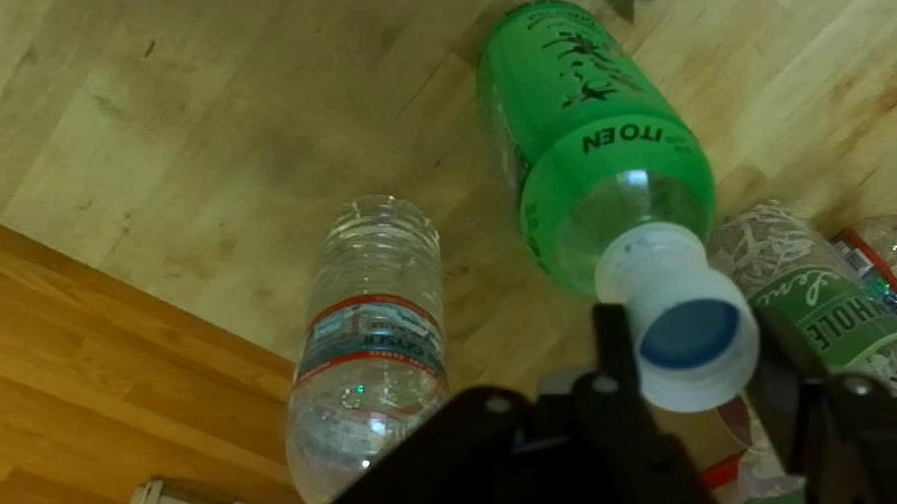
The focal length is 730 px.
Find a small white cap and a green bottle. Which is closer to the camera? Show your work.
Small white cap: at (694, 329), depth ≈ 17.0 cm
Green bottle: at (607, 168), depth ≈ 21.0 cm
Compare the depths: 17.0 < 21.0
Closer: small white cap
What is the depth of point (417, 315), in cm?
29.9
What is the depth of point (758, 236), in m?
0.386
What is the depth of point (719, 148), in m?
0.402
